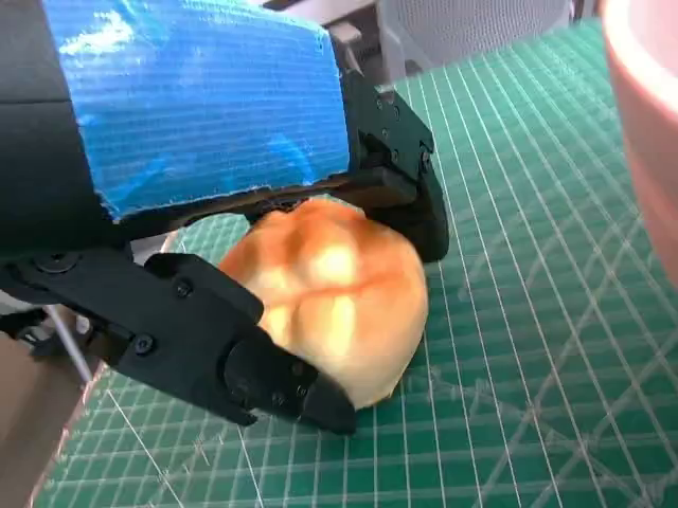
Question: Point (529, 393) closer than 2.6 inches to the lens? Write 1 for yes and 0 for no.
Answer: 0

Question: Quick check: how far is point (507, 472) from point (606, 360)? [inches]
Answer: 1.9 inches

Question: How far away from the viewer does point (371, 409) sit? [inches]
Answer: 5.6 inches

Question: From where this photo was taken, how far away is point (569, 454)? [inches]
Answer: 4.5 inches

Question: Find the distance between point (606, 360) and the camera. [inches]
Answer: 5.0 inches

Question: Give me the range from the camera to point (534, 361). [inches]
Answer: 5.3 inches

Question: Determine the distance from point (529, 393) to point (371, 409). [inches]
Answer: 2.0 inches

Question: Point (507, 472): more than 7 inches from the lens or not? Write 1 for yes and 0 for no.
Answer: 0

